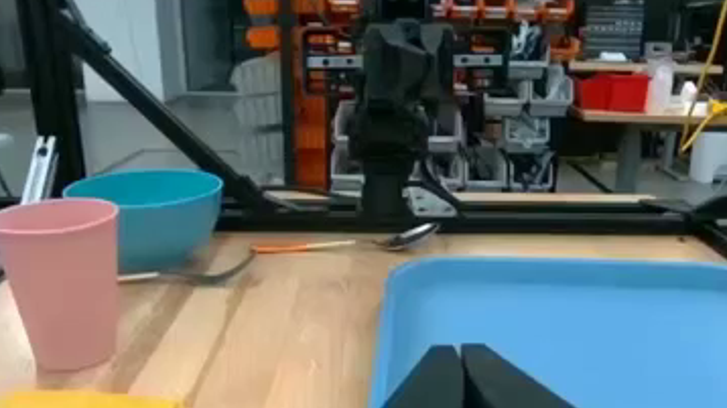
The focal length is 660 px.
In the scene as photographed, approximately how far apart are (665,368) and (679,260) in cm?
25.1

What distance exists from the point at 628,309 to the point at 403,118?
0.31 m

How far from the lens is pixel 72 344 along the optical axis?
455 mm

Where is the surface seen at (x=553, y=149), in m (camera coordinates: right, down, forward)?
(0.675, -0.191, 2.327)

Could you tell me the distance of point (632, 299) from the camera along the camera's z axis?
568mm

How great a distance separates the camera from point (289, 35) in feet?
8.71

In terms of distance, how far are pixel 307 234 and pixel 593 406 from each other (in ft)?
1.34

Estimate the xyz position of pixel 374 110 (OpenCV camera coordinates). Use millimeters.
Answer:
(13, -99, 719)

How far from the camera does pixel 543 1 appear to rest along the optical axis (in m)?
2.25

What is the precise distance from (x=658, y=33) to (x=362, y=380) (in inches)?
190.63

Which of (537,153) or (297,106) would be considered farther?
(297,106)

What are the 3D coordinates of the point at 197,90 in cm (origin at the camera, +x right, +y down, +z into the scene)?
(-132.8, -90.5, 545.0)

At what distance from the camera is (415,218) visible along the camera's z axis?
0.75m

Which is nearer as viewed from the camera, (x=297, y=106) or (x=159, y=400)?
(x=159, y=400)

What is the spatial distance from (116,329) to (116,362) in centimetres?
2.8

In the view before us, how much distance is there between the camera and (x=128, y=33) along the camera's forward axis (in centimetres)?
525.8

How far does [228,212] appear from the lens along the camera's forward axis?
76.2cm

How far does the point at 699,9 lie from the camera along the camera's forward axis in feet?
14.13

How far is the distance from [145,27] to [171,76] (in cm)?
40.6

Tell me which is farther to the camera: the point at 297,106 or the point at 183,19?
the point at 183,19

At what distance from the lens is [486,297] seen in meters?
0.57

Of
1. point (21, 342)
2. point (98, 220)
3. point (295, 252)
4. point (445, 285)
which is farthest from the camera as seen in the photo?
point (295, 252)

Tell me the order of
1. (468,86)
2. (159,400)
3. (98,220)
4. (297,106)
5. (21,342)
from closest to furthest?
(159,400)
(98,220)
(21,342)
(468,86)
(297,106)
